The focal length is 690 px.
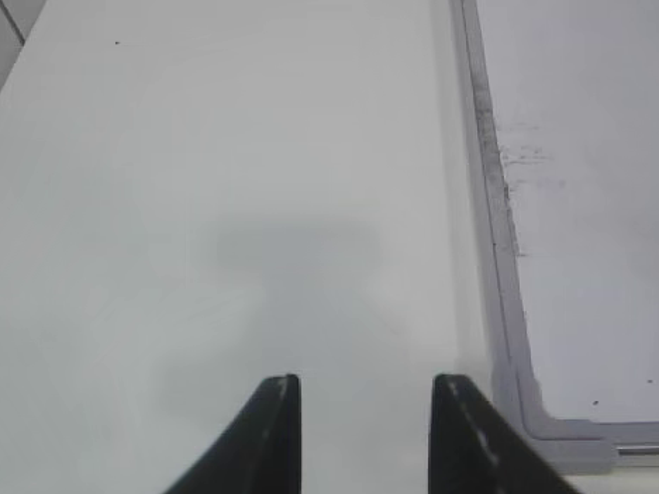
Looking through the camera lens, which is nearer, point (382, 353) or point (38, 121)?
point (382, 353)

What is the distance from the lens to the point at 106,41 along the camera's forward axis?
1.836 feet

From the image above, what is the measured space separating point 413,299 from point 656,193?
14.7 cm

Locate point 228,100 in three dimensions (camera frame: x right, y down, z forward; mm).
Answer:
(-71, -104, 494)

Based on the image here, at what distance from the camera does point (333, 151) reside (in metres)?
0.45

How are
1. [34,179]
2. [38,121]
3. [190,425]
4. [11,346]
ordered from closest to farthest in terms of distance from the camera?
1. [190,425]
2. [11,346]
3. [34,179]
4. [38,121]

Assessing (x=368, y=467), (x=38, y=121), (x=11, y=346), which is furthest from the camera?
(x=38, y=121)

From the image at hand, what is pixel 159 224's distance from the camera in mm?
430

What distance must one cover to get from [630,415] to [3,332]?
0.33 m

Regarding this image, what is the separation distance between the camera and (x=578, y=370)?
32.4cm

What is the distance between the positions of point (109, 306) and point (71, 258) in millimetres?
49

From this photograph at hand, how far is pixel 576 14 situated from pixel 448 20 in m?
0.09

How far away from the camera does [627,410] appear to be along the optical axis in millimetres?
310

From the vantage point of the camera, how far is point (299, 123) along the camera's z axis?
0.47 metres

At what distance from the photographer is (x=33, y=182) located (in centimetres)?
47.1

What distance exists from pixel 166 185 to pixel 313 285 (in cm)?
13.1

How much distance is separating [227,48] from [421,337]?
11.53 inches

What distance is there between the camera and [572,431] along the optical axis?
30.8cm

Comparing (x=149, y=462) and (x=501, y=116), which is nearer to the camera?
(x=149, y=462)

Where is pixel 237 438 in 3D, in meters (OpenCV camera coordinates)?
(-0.012, 0.026, 0.094)

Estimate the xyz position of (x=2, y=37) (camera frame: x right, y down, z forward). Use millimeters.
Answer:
(-295, -190, 641)

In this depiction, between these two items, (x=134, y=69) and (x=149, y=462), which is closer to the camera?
(x=149, y=462)

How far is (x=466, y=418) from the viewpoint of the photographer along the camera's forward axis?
0.322 feet
